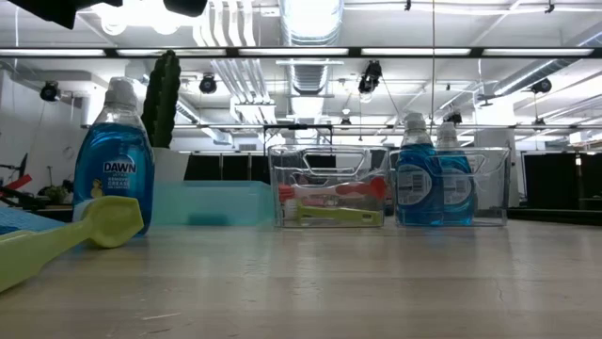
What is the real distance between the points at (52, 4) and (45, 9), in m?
0.011
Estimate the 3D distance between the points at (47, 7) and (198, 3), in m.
0.161
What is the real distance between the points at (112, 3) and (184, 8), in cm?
7.7
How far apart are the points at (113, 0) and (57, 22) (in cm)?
7.4
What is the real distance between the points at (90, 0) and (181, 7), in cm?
9.2
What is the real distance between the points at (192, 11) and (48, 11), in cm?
15.3
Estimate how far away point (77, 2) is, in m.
0.336
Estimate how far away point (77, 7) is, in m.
0.350
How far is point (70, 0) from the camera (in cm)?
33.3
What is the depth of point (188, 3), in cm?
34.9
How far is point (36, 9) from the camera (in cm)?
33.0
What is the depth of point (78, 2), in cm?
33.6
